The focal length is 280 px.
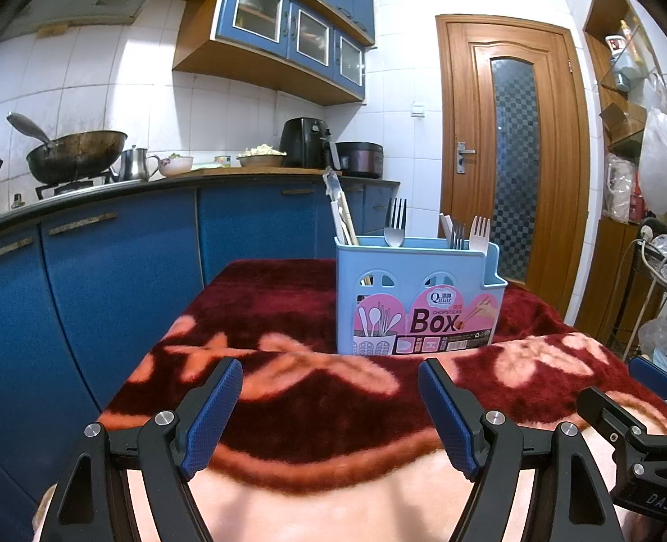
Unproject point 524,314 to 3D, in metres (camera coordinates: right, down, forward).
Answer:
(0.288, 0.061, 0.343)

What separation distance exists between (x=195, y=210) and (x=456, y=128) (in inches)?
54.06

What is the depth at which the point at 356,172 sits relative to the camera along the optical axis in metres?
1.406

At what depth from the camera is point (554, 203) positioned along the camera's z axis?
1.094 metres

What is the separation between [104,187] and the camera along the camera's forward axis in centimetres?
38.2

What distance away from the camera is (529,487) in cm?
10.2

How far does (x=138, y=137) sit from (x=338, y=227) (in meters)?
0.996

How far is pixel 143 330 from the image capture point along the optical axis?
509 millimetres

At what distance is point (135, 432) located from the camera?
6.1 cm

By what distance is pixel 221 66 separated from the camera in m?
0.872

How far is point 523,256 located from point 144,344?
167.5 centimetres

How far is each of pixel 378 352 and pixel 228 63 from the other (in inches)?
47.65

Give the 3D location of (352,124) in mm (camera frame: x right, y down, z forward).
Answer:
(122, -933, 1589)

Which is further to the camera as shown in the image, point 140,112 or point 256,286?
point 140,112

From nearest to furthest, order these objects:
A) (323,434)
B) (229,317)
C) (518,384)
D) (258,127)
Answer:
(323,434) → (518,384) → (229,317) → (258,127)

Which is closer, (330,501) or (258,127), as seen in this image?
(330,501)

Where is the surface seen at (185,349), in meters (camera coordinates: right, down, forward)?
(-0.156, 0.081, 0.255)

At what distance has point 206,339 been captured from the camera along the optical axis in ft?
0.963

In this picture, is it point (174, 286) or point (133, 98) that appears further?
point (133, 98)

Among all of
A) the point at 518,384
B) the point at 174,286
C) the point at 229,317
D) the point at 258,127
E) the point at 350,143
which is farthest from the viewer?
the point at 350,143

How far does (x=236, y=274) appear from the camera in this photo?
48.3 cm

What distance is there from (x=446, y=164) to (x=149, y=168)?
141.9 centimetres

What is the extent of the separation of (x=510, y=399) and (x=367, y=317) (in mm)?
156
